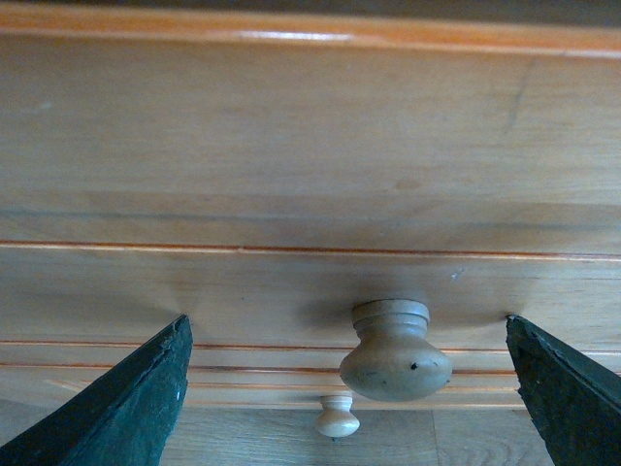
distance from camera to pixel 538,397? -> 8.7 centimeters
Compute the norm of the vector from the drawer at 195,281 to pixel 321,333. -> 4.5 centimeters
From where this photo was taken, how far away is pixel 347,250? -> 6.7 centimeters
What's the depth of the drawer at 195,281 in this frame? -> 8.0 centimeters
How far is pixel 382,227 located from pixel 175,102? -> 3.5 centimeters
